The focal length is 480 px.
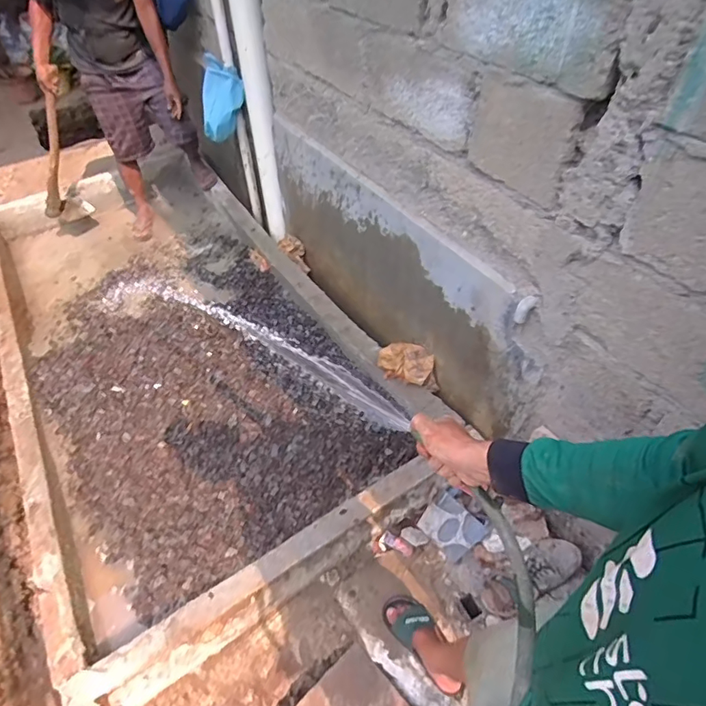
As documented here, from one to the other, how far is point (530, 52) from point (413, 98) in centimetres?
38.1

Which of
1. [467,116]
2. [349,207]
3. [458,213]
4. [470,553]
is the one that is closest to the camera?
[467,116]

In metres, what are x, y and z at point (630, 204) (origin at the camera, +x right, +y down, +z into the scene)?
(0.481, -0.257, 0.837)

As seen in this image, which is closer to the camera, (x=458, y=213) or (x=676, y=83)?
(x=676, y=83)

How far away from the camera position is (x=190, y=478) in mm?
1501

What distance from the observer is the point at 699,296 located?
80.5cm

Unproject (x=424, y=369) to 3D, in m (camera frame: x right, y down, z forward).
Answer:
(0.234, 0.053, 1.583)

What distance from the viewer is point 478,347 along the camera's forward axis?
52.86 inches

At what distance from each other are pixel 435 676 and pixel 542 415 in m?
0.695

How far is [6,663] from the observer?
1476 millimetres

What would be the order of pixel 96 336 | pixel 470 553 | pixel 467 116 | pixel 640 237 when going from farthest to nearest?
pixel 96 336 → pixel 470 553 → pixel 467 116 → pixel 640 237

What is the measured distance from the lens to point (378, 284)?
1645 mm

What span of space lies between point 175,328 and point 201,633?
3.814 ft

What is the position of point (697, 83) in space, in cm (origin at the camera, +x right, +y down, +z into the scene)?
(49.9, -39.0, 69.8)

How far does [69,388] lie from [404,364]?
1234 mm

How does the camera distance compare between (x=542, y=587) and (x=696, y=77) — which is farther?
(x=542, y=587)

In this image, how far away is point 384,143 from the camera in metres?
1.402

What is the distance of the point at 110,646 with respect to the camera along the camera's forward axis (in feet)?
4.212

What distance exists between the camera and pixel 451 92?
3.590ft

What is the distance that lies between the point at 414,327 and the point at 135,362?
3.547 ft

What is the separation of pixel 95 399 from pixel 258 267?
0.917 m

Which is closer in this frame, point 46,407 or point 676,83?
point 676,83

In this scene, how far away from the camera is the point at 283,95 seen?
1.846 meters
